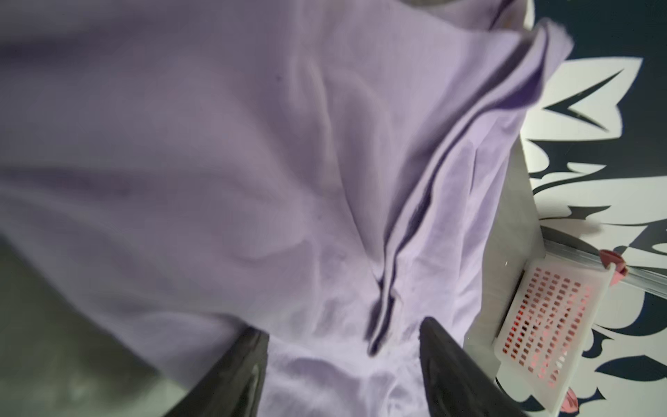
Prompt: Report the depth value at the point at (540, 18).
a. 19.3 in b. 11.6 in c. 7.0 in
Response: c.

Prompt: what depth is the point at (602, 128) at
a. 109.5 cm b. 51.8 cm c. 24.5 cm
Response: c.

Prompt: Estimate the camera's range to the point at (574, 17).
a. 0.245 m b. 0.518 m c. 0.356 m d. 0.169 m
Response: d.

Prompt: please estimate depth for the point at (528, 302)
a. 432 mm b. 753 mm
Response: a.

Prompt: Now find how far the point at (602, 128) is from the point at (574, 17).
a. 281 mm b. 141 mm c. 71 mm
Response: b.

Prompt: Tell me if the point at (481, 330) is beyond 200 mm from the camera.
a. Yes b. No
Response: a.

